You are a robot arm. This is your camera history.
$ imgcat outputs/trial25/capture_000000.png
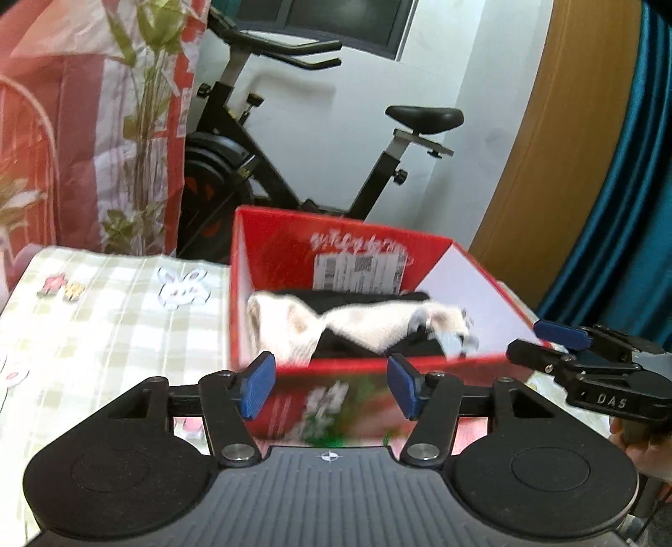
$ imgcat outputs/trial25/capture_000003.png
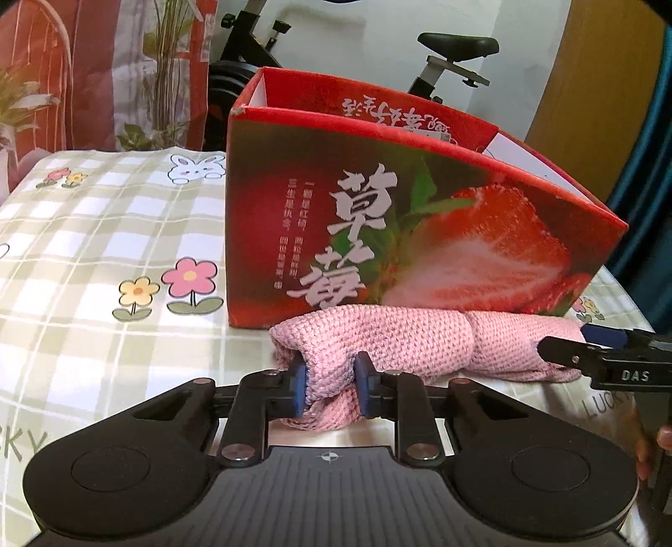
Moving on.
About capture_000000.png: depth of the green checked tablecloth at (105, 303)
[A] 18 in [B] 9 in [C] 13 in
[C] 13 in

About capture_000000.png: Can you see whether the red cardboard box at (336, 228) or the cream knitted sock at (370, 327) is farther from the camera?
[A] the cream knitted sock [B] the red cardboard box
[B] the red cardboard box

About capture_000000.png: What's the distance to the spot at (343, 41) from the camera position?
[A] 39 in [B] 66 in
[A] 39 in

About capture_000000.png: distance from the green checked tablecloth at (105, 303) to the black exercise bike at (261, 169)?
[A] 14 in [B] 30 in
[B] 30 in

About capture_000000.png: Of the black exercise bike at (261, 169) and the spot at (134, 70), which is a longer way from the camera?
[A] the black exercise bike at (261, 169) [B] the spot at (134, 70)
[A] the black exercise bike at (261, 169)

